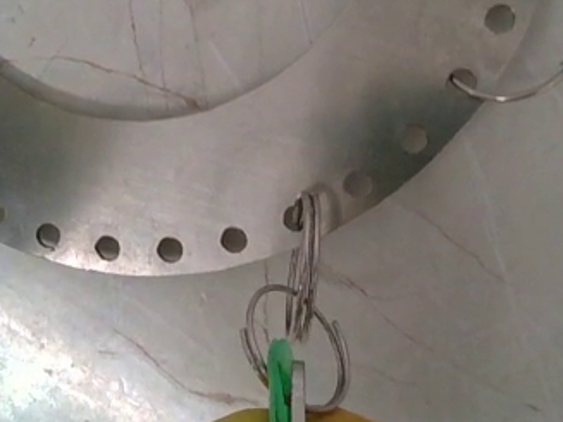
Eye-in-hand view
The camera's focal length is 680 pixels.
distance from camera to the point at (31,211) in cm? 12.4 centimetres
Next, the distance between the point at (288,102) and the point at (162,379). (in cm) 5.6 centimetres
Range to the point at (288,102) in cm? 11.7 centimetres
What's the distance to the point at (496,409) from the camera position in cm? 11.9 centimetres
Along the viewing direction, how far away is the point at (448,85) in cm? 11.4 centimetres
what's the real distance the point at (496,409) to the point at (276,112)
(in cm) 6.5 centimetres
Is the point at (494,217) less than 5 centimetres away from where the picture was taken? nope
